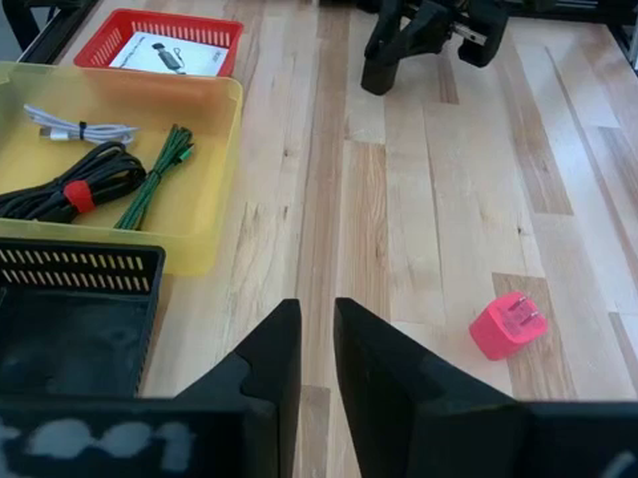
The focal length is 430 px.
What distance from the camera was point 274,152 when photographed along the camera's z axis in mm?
443

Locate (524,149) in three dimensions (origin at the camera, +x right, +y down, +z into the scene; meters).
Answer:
(0.217, -0.095, 0.477)

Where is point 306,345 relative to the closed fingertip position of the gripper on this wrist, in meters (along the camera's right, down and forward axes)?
(-0.011, 0.061, 0.215)

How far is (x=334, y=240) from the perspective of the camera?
1.261 ft

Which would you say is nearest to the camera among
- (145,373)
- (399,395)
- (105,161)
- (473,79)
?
(399,395)

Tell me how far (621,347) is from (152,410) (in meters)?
0.408

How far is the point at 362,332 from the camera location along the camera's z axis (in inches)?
3.37

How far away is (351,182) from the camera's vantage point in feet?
1.403

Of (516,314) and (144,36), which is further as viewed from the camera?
(144,36)

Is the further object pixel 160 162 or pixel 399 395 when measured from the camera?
pixel 160 162

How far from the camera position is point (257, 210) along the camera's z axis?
1.300 feet

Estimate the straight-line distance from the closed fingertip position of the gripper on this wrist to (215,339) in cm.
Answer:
23.1

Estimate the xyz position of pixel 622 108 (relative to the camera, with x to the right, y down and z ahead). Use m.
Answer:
(0.353, -0.153, 0.533)

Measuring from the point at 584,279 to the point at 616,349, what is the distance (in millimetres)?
63

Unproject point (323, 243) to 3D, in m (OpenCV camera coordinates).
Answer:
(0.003, 0.004, 0.381)

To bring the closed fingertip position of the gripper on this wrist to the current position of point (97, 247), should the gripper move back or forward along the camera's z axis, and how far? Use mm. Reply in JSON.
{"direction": "forward", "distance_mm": 183}

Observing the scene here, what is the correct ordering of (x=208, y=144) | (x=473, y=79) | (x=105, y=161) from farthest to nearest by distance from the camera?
(x=473, y=79) > (x=208, y=144) > (x=105, y=161)

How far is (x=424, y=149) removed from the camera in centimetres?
46.3

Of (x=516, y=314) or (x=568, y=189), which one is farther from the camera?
(x=568, y=189)

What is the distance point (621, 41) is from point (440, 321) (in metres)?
0.532

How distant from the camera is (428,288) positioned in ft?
1.199

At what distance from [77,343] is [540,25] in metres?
0.698

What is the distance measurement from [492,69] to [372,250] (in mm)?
332

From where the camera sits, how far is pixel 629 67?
0.585m

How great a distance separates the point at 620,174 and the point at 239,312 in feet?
1.352

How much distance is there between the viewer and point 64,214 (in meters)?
0.349

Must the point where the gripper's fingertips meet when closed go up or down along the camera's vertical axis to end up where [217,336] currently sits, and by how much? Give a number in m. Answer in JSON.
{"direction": "down", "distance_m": 0.054}
